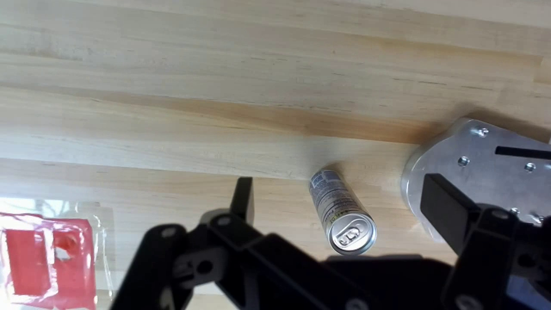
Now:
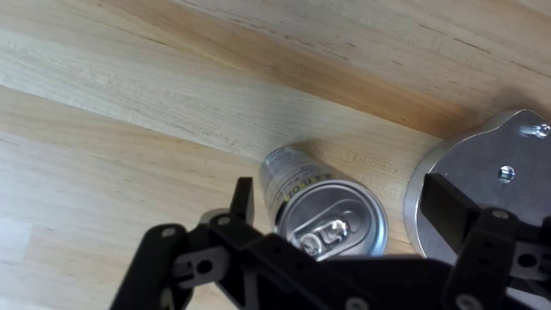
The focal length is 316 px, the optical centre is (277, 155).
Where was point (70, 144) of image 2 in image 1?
[202, 192]
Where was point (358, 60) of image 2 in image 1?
[357, 110]
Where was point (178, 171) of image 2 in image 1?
[262, 195]
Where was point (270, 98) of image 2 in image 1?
[307, 144]
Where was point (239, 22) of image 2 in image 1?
[281, 106]
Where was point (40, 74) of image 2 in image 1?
[180, 160]
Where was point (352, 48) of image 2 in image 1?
[352, 104]
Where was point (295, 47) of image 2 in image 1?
[317, 111]
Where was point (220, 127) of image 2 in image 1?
[281, 166]
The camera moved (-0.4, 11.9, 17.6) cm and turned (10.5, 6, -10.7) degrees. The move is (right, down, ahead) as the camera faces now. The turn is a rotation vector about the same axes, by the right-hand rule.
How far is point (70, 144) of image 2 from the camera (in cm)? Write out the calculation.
Match in image 1: (202, 192)
Lens distortion: small
Without the rotation = (202, 192) rotated by (-10.5, -6, 10.7) degrees = (151, 236)
Shift in y = 236 - 144 = 92 px
Pixels from centre = 236 - 155 = 81 px
Depth = (focal length * move down - pixels from centre * move ahead) / shift = (316 * 11.9 - 81 * 17.6) / 92 = (3760.4 - 1425.6) / 92 = 2334.8 / 92 = 25.4 cm
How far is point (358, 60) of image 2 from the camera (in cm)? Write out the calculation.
Match in image 1: (357, 110)
Lens distortion: small
Without the rotation = (357, 110) rotated by (-10.5, -6, 10.7) degrees = (324, 180)
Shift in y = 180 - 60 = 120 px
Pixels from centre = 180 - 155 = 25 px
Depth = (focal length * move down - pixels from centre * move ahead) / shift = (316 * 11.9 - 25 * 17.6) / 120 = (3760.4 - 440) / 120 = 3320.4 / 120 = 27.7 cm
